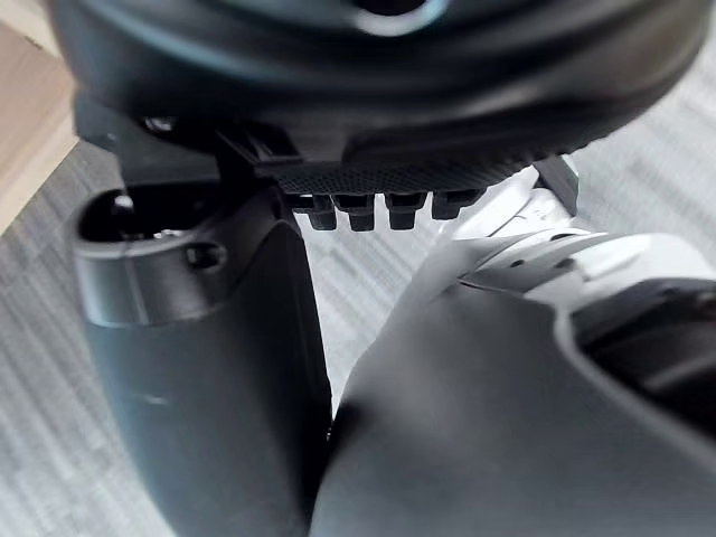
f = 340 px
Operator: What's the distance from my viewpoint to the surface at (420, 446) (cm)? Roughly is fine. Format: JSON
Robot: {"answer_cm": 6}
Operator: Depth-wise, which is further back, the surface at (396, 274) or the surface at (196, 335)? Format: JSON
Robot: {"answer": "surface at (396, 274)"}
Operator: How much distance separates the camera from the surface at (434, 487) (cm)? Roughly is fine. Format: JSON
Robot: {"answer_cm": 6}
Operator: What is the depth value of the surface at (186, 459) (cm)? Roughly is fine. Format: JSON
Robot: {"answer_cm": 6}
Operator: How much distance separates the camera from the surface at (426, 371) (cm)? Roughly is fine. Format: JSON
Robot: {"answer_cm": 8}
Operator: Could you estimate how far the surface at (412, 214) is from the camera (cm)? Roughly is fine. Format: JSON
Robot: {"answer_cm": 12}
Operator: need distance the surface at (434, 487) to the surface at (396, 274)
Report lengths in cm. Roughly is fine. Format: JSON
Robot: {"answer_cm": 51}
